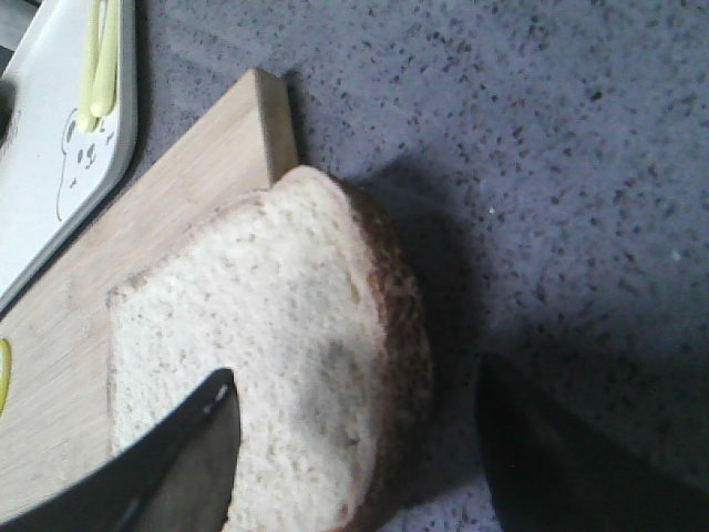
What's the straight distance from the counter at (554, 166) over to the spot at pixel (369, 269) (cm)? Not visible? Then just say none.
5.3
